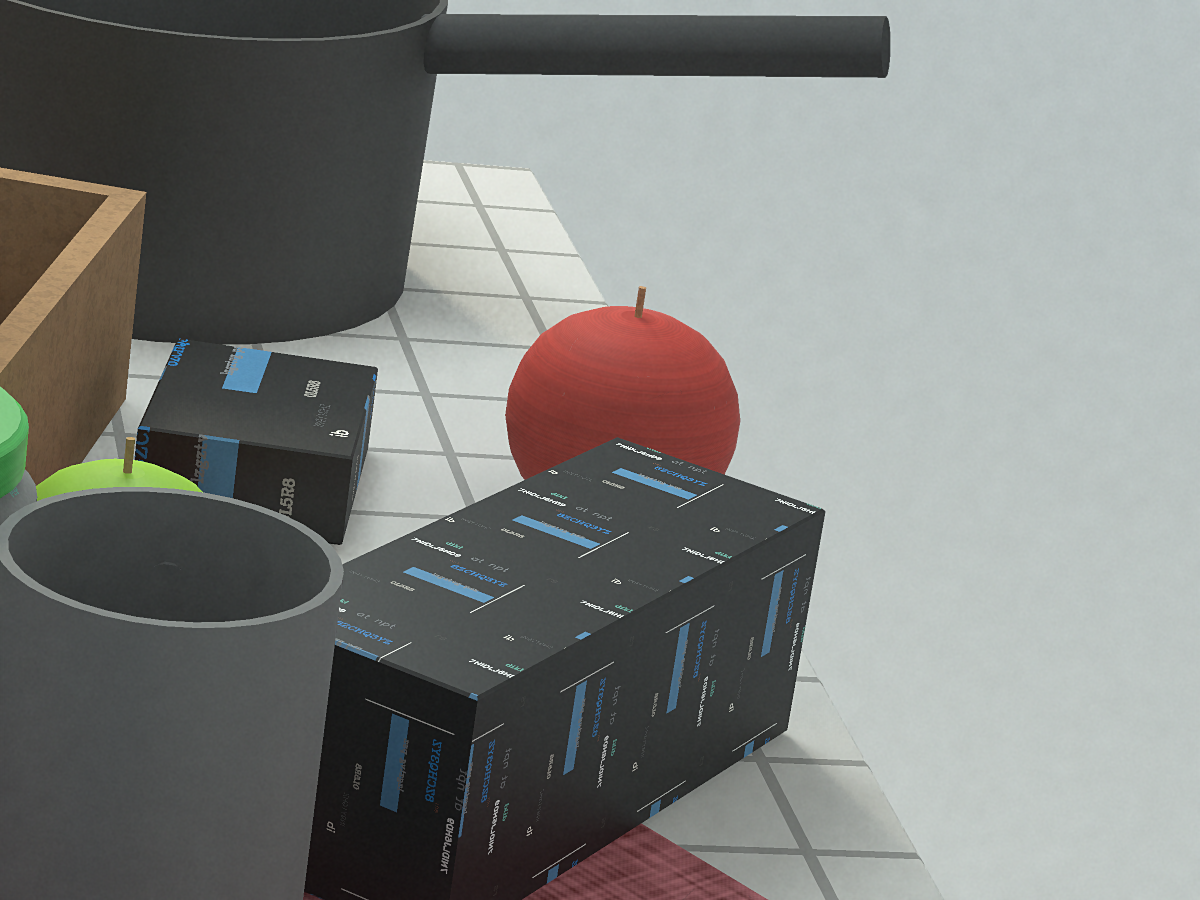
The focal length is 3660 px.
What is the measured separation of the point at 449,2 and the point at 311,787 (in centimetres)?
356.4

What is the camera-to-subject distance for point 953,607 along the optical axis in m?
2.835

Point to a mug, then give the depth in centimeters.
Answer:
(161, 705), 81.9 centimeters

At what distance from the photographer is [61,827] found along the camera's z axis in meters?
0.834

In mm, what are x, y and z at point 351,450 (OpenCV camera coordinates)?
(-79, 0, 1159)

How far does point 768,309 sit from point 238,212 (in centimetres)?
217.1

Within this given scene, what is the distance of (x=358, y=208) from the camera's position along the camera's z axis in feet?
4.382

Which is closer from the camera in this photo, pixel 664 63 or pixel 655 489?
pixel 655 489

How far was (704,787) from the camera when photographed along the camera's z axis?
103.9 cm

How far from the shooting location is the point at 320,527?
116.3cm

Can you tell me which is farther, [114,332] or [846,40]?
[846,40]

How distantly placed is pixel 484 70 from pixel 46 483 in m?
0.367

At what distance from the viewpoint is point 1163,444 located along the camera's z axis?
3.255m

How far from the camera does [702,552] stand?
1.010m

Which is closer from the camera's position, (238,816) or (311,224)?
(238,816)

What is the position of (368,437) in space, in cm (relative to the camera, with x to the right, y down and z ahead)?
(-7.8, -0.4, 123.7)

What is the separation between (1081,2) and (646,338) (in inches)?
147.69

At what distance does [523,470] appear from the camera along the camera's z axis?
119.6cm
